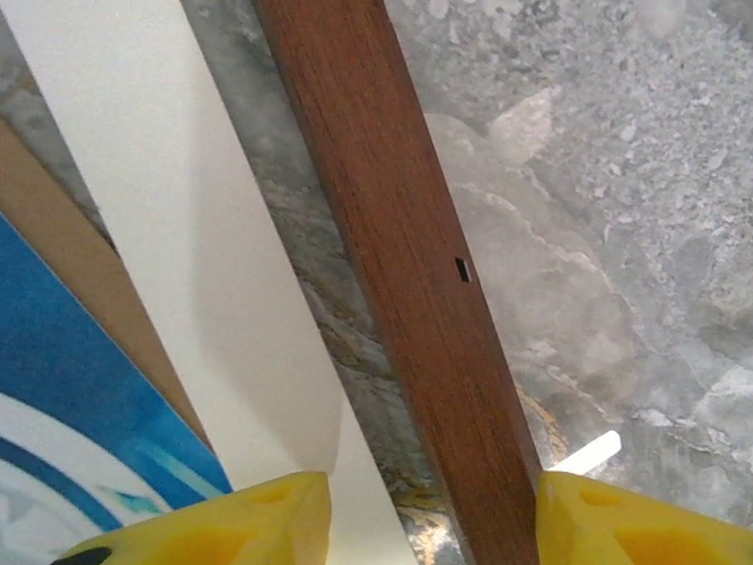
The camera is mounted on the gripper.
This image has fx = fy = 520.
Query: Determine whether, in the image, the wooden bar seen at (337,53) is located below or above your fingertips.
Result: Above
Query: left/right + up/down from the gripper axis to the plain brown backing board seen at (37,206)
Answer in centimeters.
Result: left: 6.4 / up: 5.1
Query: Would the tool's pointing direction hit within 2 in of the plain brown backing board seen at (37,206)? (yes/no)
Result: No
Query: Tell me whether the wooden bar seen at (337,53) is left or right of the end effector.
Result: left
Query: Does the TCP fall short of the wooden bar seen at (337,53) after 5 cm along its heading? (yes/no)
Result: No
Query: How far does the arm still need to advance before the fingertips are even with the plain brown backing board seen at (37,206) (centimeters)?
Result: 1.2
